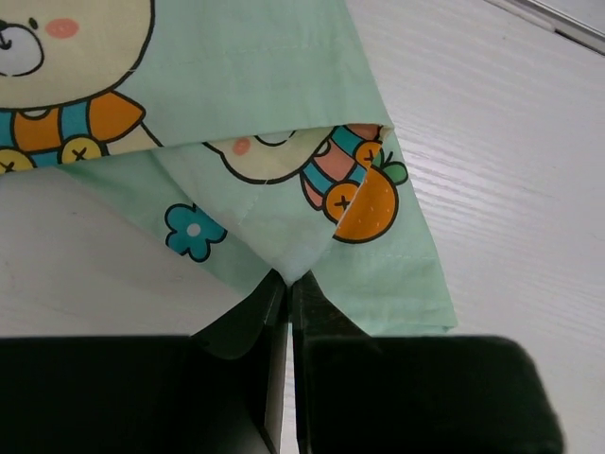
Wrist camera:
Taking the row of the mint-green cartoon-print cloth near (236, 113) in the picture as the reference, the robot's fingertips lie below it.
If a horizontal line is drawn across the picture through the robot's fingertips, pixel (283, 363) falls below it.
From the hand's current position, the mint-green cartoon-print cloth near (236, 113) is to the left.
